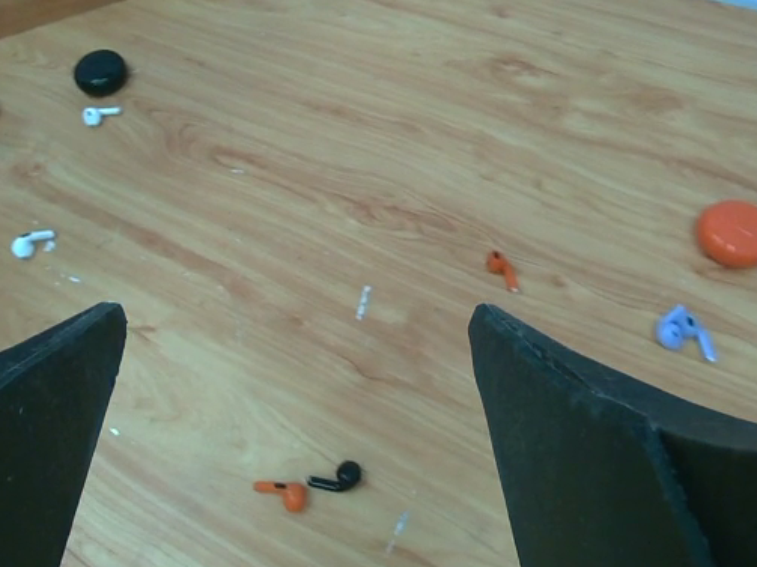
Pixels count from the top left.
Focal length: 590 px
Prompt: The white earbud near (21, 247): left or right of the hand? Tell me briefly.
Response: Going by the photo, left.

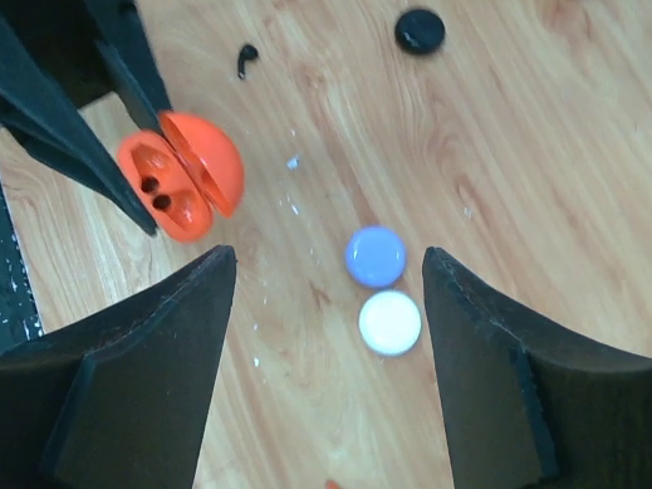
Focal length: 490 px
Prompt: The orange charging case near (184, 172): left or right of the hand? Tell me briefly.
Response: Going by the photo, left.

